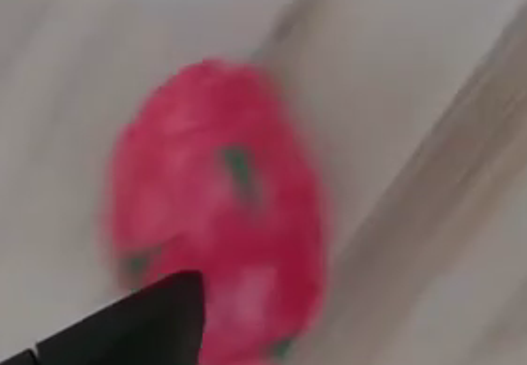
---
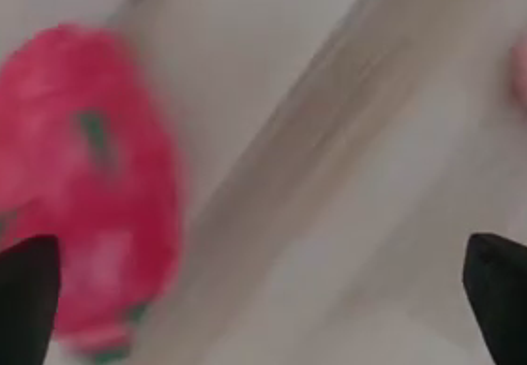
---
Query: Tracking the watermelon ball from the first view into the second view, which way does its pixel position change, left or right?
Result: left
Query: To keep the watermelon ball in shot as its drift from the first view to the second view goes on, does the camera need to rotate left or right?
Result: left
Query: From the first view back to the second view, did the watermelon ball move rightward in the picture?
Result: no
